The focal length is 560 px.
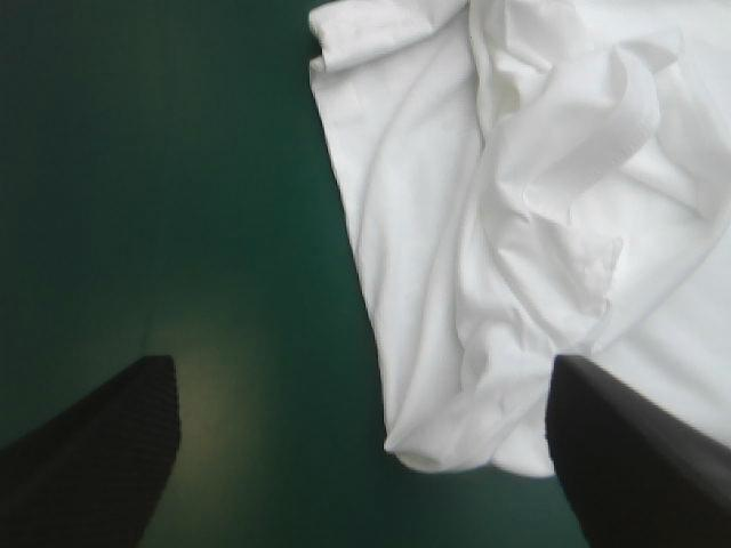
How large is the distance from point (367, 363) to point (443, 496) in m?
0.076

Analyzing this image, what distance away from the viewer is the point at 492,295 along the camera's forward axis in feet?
0.887

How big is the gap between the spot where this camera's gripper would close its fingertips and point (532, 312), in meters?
0.165

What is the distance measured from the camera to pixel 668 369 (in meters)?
0.286

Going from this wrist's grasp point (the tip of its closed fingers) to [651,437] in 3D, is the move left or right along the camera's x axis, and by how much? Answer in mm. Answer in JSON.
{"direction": "right", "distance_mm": 41}

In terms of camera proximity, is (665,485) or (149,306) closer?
(665,485)

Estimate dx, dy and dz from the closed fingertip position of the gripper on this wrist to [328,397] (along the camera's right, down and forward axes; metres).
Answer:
(-0.019, 0.049, 0.179)

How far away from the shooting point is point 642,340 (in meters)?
0.290

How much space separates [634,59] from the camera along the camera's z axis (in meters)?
0.269

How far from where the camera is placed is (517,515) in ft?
0.926

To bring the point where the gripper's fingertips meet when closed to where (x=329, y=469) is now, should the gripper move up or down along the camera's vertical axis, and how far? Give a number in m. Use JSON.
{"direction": "down", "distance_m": 0.084}

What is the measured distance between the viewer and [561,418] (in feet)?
0.367

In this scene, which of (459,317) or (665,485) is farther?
(459,317)

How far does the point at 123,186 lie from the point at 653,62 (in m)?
0.290

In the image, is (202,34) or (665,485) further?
(202,34)

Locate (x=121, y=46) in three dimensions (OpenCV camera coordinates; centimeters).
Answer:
(-14.5, -12.1, 34.5)

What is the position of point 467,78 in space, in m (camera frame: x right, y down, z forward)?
(0.058, -0.092, 0.311)

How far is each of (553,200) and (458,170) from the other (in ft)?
0.167

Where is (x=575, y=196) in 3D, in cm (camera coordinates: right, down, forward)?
(10.6, -2.4, 28.2)

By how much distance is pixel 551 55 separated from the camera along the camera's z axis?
28.2cm

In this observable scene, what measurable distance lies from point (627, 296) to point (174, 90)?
27.8 centimetres

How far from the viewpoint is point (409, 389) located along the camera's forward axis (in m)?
0.280

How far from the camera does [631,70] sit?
261 mm

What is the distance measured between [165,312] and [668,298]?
0.267 meters

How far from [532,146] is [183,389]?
220 mm
